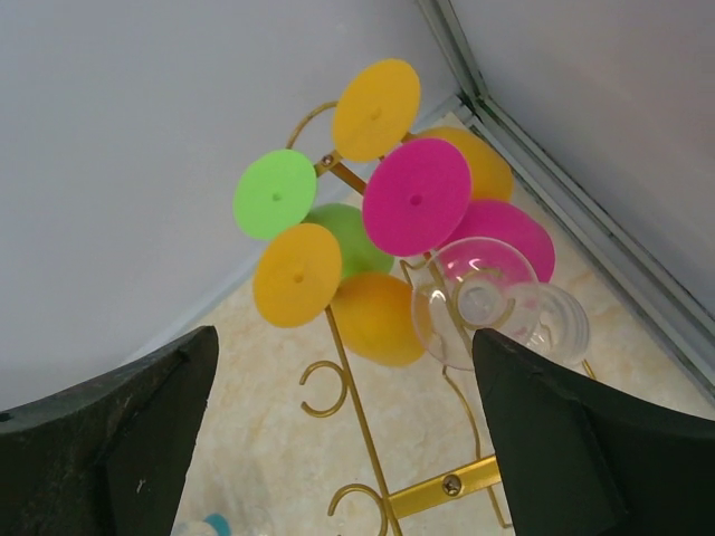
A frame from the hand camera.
Checking: how far is pixel (247, 139) from my camera right now?
=> 62.2 centimeters.
Is it pixel (21, 152) or pixel (487, 259) that's farther from the camera?
=> Pixel (21, 152).
Roughly how far is pixel (487, 259) from pixel (21, 152) in the actual scene?
=> 56.3 centimeters.
what depth is pixel (311, 313) at
=> 28.4 centimeters.
